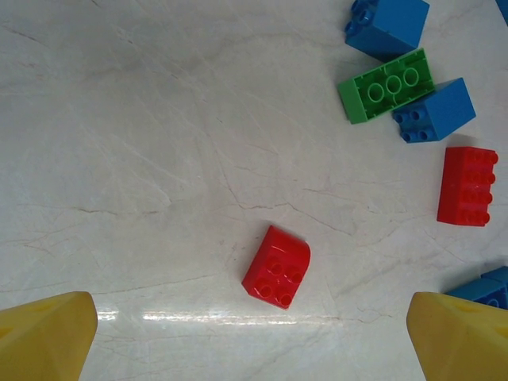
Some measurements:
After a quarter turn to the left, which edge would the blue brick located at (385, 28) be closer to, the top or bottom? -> top
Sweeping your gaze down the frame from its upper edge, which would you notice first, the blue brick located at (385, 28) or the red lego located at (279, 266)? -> the blue brick
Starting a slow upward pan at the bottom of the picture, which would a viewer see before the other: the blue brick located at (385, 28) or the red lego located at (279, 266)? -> the red lego
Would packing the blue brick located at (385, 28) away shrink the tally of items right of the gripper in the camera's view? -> yes
